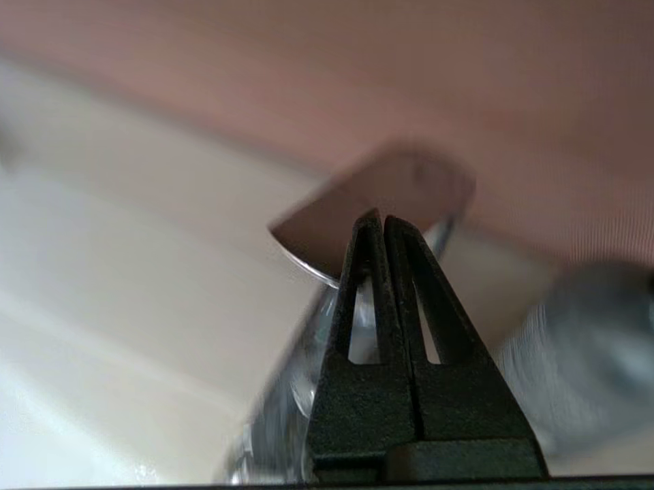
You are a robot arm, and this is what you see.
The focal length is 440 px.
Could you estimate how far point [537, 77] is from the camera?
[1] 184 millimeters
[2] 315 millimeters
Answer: 1
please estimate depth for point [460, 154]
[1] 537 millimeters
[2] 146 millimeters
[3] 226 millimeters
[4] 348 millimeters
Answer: 3
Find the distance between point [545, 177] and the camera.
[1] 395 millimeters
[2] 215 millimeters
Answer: 2
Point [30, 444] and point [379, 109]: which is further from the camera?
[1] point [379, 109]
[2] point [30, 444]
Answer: 2
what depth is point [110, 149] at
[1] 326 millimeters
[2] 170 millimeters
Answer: 1
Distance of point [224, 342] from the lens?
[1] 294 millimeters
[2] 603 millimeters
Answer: 1
